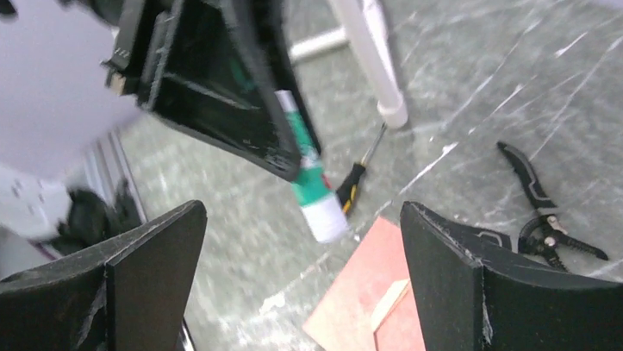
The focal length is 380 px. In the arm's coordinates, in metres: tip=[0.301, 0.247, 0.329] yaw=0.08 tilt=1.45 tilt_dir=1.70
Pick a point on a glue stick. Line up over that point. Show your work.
Glue stick: pixel (317, 198)
Where the gripper would land: (433, 326)
Gap right in the picture ≈ -0.009 m
Gap up in the picture ≈ 0.023 m
Picture right, in the arm's axes = (cos(yaw), sin(yaw)) = (cos(0.08), sin(0.08)) = (0.997, 0.080)
Picture up, in the arm's axes = (-sin(yaw), cos(yaw)) = (-0.080, 0.997)
Move = gap right · picture right + gap up · picture up = -0.009 · (0.997, 0.080) + 0.023 · (-0.080, 0.997) = (-0.011, 0.022) m
Goal = tip + move = (0.301, 0.247) + (-0.011, 0.022) = (0.290, 0.269) m
Distance to move = √((-0.011)² + 0.022²) = 0.025 m
Lined up to begin with (within 0.02 m)? 0.025 ≥ 0.02, so no
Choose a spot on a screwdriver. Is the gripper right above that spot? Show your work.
Screwdriver: pixel (347, 189)
Where the gripper would land: (433, 326)
Gap right in the picture ≈ -0.078 m
Gap up in the picture ≈ 0.168 m
Picture right, in the arm's axes = (cos(yaw), sin(yaw)) = (cos(0.08), sin(0.08)) = (0.997, 0.080)
Picture up, in the arm's axes = (-sin(yaw), cos(yaw)) = (-0.080, 0.997)
Move = gap right · picture right + gap up · picture up = -0.078 · (0.997, 0.080) + 0.168 · (-0.080, 0.997) = (-0.091, 0.161) m
Goal = tip + move = (0.301, 0.247) + (-0.091, 0.161) = (0.210, 0.408) m
Distance to move = √((-0.091)² + 0.161²) = 0.185 m
Lined up (within 0.02 m)? 0.185 ≥ 0.02, so no
